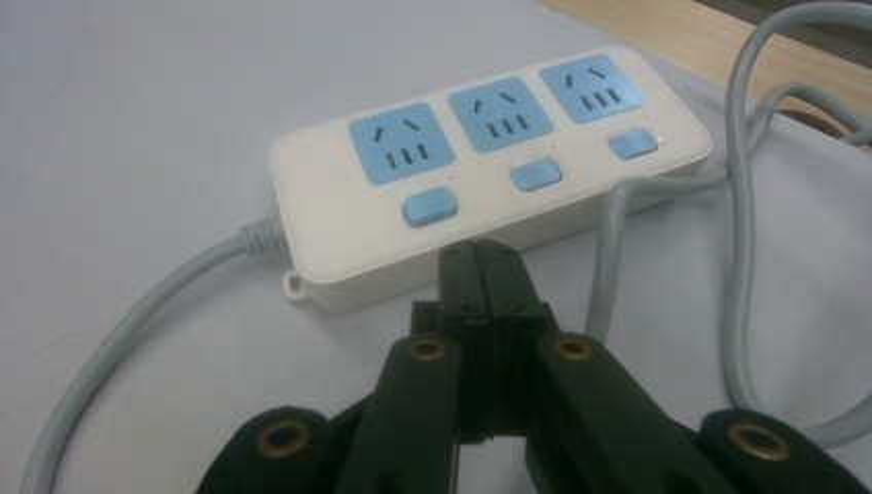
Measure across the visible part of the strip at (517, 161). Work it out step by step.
Actual span ≈ 16.5 cm
Endpoints: (284, 232), (687, 110)
Span in the image = √((687 - 284)² + (232 - 110)²) = 421 px
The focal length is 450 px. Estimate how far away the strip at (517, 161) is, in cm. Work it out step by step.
Depth = focal length × actual span / span in the image = 450 × 16.5 / 421 = 17.6 cm
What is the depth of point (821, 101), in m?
0.224
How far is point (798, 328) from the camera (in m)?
0.167
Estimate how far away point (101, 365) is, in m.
0.159
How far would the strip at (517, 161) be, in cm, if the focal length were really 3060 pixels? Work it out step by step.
Depth = focal length × actual span / span in the image = 3060 × 16.5 / 421 = 119.9 cm
